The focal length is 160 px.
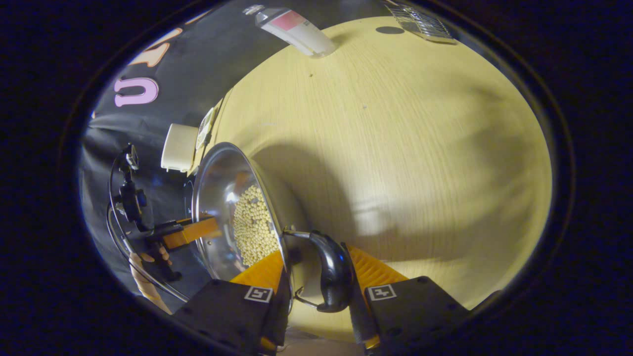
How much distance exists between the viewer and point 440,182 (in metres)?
0.108

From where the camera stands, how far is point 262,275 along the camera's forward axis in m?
0.084

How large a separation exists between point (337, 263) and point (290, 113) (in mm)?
224

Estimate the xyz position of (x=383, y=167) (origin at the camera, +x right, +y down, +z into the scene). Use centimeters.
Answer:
(6.2, -1.6, 14.0)

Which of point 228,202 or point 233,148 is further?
point 228,202

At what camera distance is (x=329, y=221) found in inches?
6.57

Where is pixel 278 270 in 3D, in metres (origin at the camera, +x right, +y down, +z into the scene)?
(-0.027, 0.070, 0.093)

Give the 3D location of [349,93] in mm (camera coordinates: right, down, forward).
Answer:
(39, -124, 164)

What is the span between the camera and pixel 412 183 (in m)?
0.123

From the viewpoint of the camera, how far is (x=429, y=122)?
0.114 metres

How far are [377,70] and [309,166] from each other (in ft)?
0.561

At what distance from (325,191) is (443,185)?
122 millimetres

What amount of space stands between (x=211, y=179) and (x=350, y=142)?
22.8cm

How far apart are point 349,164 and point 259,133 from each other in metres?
0.183

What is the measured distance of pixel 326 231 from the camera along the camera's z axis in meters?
0.168

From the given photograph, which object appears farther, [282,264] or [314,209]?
[314,209]

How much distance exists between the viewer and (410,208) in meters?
0.122

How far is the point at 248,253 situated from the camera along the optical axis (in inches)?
9.09

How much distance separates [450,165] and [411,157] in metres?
0.039

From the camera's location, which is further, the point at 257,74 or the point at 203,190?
the point at 257,74

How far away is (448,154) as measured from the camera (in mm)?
103

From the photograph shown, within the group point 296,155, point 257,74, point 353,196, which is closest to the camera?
point 353,196

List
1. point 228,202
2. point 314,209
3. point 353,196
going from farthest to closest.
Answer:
point 228,202 → point 314,209 → point 353,196
